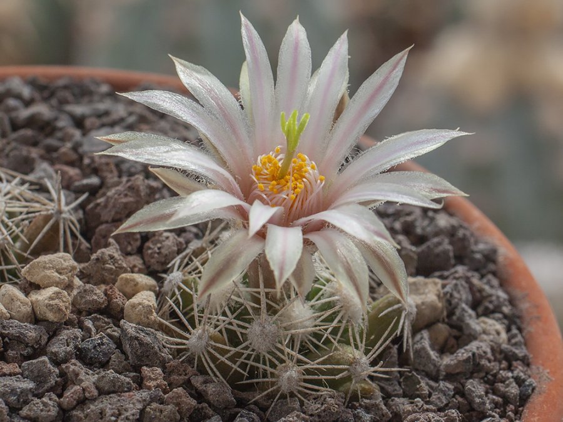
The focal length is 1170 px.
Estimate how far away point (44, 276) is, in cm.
12.9
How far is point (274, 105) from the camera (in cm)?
12.9
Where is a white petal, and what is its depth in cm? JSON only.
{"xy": [259, 88], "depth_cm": 12.8}
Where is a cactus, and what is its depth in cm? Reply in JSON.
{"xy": [277, 331], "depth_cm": 12.4}
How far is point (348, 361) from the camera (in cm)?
12.8
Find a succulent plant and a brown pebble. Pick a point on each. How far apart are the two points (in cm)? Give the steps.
Succulent plant: at (283, 219), depth ≈ 12.5 cm
Brown pebble: at (115, 302), depth ≈ 12.9 cm
Gap in the image plane ≈ 2.1 cm
Depth gap = 12.9 − 12.5 = 0.4 cm
Distance = √(gap in the image plane² + depth gap²) = √(2.1² + 0.4²) = 2.1 cm
